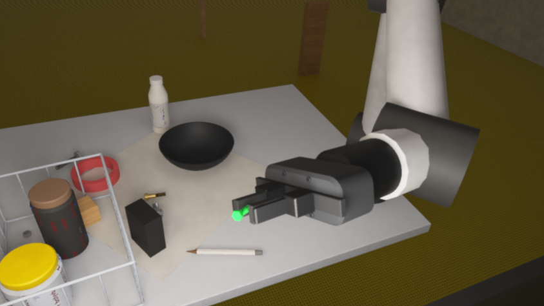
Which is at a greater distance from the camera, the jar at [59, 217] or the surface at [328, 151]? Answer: The jar at [59, 217].
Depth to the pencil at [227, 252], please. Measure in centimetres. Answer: Around 73.6 cm.
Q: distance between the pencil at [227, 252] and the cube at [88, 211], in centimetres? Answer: Around 27.3 cm.
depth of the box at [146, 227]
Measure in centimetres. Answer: Around 68.0 cm.
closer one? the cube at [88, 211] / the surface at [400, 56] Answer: The surface at [400, 56].
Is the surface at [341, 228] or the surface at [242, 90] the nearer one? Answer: The surface at [341, 228].
